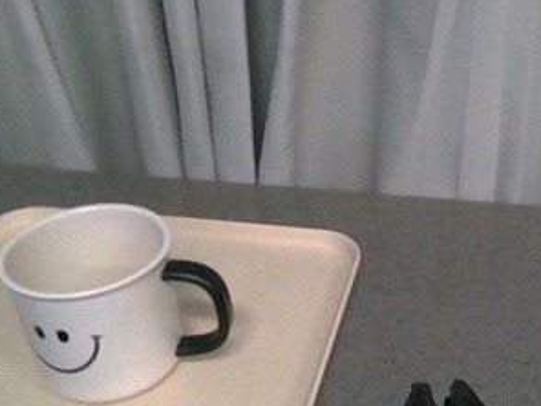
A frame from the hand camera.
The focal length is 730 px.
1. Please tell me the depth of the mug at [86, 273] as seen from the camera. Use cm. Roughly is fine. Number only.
44
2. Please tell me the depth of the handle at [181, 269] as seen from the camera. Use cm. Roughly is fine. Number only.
40
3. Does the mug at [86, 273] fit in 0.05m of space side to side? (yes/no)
No.
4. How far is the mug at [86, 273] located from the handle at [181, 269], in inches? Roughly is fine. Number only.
3
